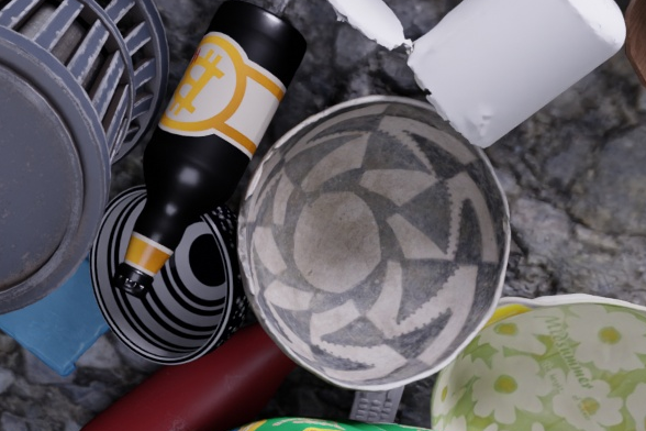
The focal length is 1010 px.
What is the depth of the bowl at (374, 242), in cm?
63.8
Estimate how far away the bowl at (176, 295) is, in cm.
68.1
